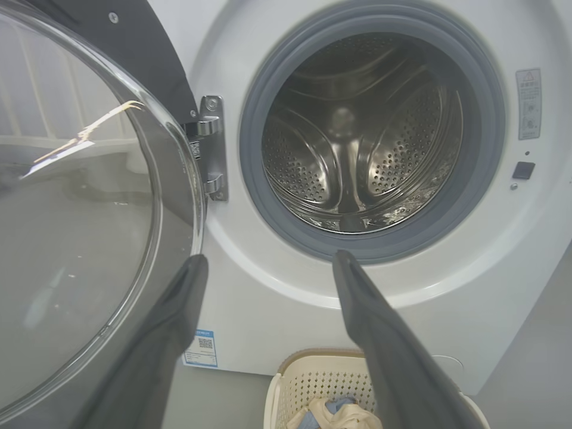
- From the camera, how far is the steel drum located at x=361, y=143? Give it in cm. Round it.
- It's 72 cm away.
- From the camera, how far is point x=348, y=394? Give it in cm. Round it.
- It's 52 cm away.
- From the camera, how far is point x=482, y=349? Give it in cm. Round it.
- It's 49 cm away.
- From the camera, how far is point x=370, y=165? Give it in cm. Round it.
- It's 73 cm away.
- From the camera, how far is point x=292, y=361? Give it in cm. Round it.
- It's 47 cm away.
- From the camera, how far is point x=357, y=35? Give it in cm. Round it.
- It's 34 cm away.
